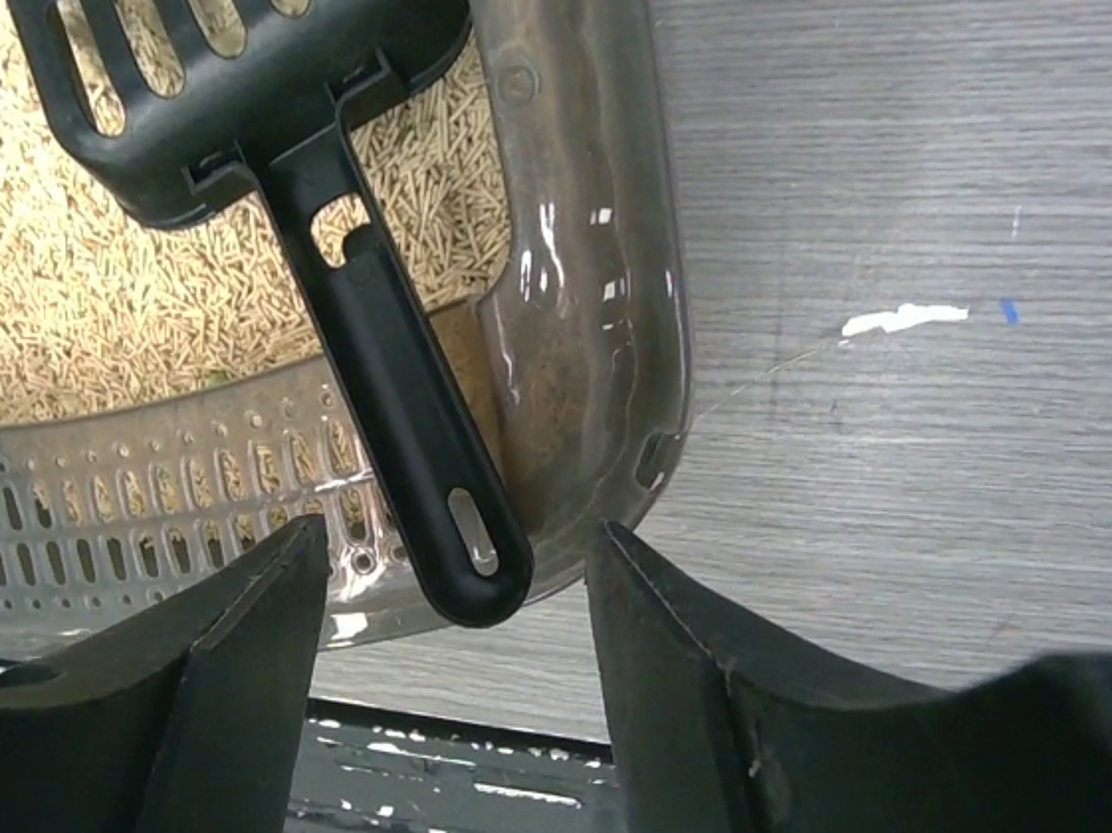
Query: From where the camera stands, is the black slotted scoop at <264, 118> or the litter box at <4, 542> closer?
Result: black slotted scoop
